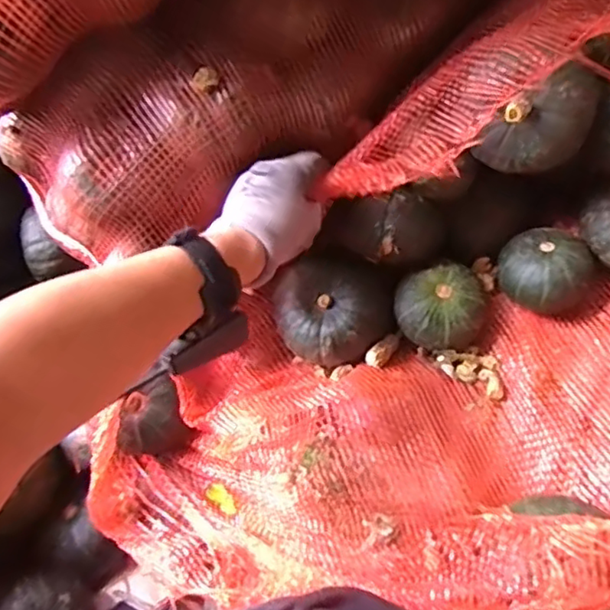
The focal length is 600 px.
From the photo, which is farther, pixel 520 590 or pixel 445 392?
pixel 445 392

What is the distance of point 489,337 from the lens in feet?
1.836

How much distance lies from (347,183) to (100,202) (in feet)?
0.665

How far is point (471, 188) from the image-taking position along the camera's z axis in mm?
555

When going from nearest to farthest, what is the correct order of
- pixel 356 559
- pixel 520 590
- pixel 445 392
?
pixel 520 590
pixel 356 559
pixel 445 392

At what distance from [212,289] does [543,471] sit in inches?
12.04

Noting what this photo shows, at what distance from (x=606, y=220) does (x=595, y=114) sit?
0.101 meters

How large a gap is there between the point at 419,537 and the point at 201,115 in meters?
0.369

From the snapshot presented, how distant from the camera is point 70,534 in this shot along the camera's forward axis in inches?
24.08

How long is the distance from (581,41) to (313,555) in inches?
17.73

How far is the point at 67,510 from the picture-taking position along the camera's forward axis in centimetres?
62.4

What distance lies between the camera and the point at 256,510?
0.543 m

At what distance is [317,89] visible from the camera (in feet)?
1.629

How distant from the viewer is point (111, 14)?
45.5cm

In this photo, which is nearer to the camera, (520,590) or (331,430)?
(520,590)

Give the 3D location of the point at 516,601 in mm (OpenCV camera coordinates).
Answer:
(140, 194, 404)

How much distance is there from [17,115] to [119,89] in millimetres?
112

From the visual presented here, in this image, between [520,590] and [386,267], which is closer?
[520,590]

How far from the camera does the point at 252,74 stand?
47.2 cm

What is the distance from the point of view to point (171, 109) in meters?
0.469

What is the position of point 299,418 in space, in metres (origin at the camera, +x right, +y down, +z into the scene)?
(-0.004, 0.100, 0.543)

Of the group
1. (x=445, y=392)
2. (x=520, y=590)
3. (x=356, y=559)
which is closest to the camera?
(x=520, y=590)

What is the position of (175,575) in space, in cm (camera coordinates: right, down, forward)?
(-11.0, 23.0, 52.7)
